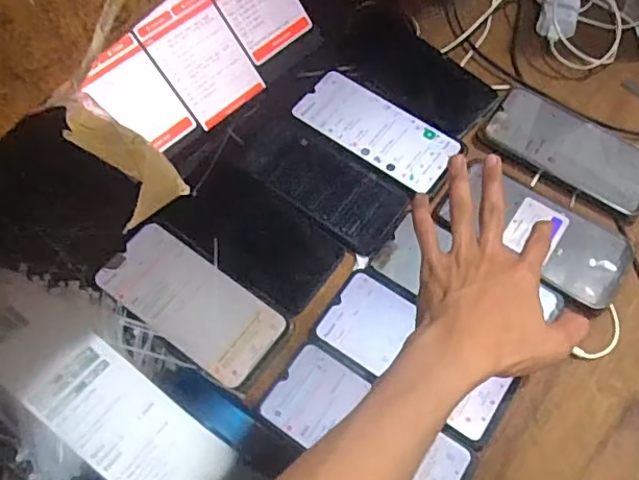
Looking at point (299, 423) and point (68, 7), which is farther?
point (299, 423)

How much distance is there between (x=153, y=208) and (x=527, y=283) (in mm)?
299

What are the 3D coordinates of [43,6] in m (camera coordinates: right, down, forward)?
(-0.073, -0.062, 0.160)

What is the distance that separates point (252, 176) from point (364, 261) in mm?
131

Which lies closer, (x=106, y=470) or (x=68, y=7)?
(x=68, y=7)

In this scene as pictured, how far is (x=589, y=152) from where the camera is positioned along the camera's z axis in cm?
54.8

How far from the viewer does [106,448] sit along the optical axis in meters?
0.354

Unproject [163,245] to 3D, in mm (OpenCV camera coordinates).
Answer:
(-135, 5, 515)

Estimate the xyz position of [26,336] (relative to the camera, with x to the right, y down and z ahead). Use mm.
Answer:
(-182, 60, 375)

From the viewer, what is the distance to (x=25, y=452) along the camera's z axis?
396 millimetres

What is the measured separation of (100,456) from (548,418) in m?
0.326

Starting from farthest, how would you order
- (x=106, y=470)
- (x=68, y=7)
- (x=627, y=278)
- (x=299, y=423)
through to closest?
1. (x=627, y=278)
2. (x=299, y=423)
3. (x=106, y=470)
4. (x=68, y=7)

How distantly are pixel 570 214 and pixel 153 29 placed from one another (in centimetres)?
40.3

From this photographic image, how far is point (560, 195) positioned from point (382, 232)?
17.4 cm

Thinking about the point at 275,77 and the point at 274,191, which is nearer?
the point at 274,191

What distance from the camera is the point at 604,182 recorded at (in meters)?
0.536

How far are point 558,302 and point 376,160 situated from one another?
20.8 centimetres

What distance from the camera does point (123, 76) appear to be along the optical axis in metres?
0.499

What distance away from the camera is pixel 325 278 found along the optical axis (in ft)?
1.666

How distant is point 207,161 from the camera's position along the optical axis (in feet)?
1.804

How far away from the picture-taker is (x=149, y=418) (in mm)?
360

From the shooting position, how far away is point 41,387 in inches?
14.35

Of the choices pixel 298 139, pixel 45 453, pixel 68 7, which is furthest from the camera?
pixel 298 139
